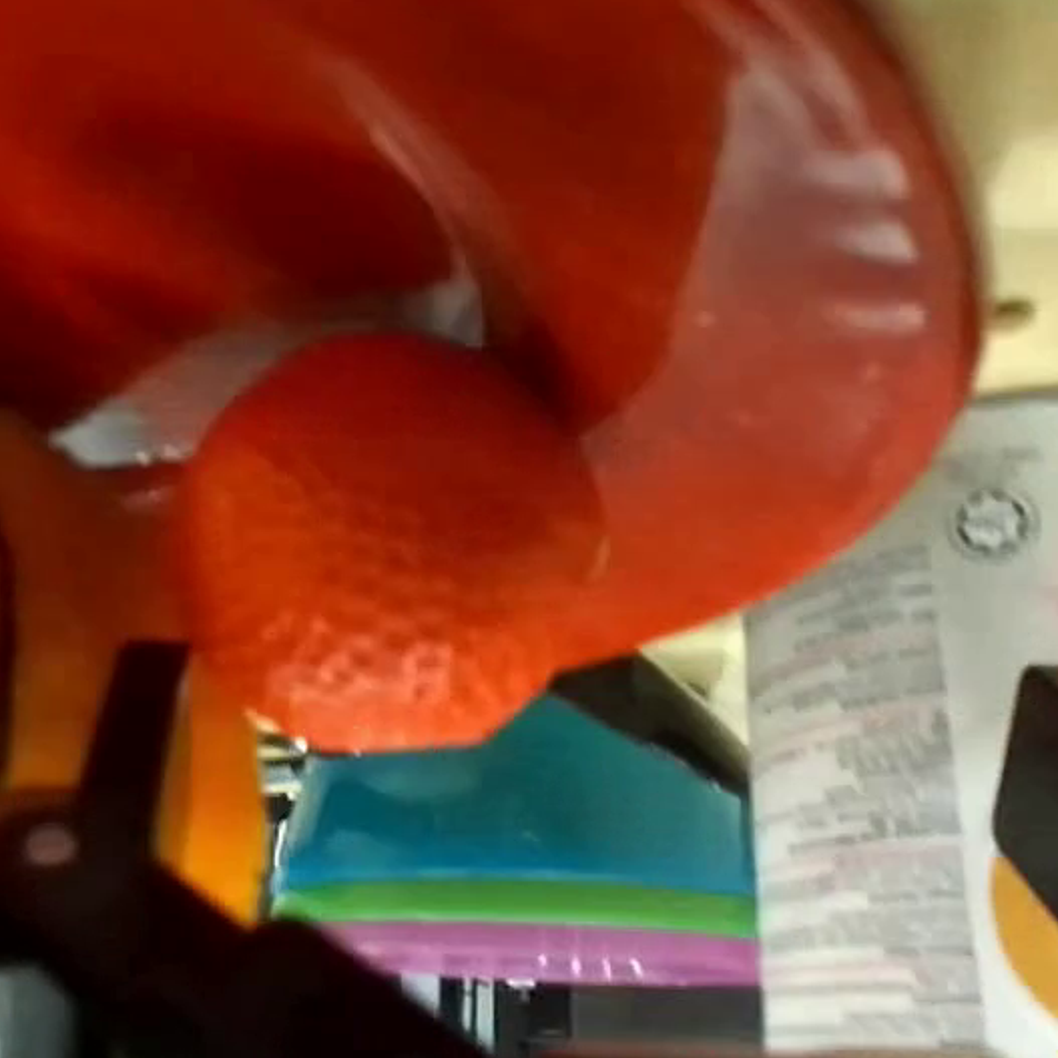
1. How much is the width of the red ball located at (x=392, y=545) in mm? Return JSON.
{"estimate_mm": 41}
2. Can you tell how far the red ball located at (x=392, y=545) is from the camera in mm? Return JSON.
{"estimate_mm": 134}
